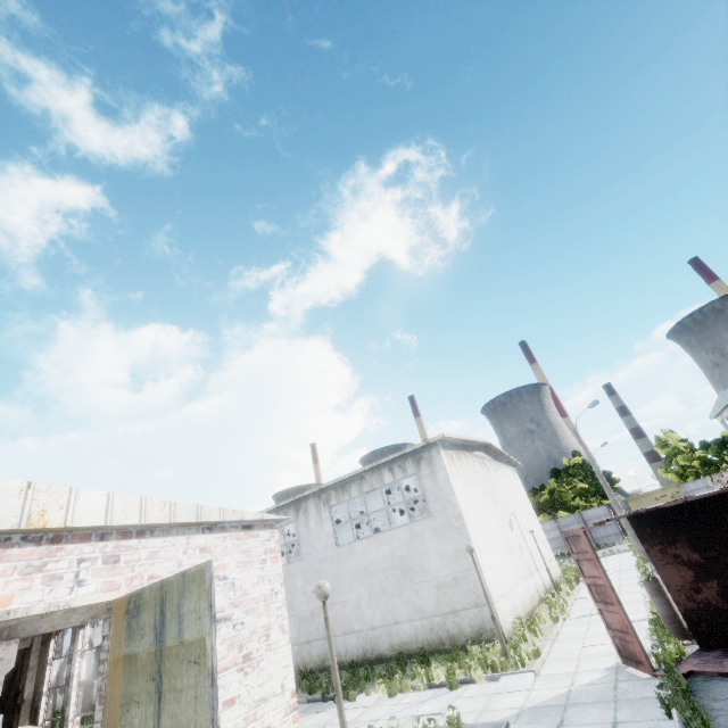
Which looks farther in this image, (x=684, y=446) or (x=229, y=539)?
(x=684, y=446)

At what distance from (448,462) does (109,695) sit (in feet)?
47.9

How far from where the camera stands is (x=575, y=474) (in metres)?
44.2

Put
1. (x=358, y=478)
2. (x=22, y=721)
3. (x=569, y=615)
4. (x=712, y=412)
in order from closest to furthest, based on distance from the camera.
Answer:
(x=22, y=721) → (x=569, y=615) → (x=358, y=478) → (x=712, y=412)

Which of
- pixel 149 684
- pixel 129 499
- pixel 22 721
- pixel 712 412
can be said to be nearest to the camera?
pixel 149 684

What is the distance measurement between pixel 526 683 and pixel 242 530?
845 centimetres

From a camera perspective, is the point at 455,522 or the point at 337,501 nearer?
the point at 455,522

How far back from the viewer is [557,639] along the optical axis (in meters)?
12.4

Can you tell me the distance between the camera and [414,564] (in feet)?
53.4

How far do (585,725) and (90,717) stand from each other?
26205mm

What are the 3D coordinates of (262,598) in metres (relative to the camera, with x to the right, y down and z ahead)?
(-2.14, 4.93, 7.64)

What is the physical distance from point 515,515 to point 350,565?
11.6m

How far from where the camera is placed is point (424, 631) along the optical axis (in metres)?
15.2

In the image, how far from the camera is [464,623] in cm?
1451

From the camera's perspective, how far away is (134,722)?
14.6 ft

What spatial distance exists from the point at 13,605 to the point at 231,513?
3.44 metres

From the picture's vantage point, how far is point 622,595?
1602cm

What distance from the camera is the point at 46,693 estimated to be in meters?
11.8

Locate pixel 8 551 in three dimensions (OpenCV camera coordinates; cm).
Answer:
(-481, 253, 493)

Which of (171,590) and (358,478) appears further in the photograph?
(358,478)

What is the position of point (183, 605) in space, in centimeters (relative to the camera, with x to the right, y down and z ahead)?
(-220, 295, 445)

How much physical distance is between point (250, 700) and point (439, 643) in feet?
36.3

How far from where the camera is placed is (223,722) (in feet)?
19.8
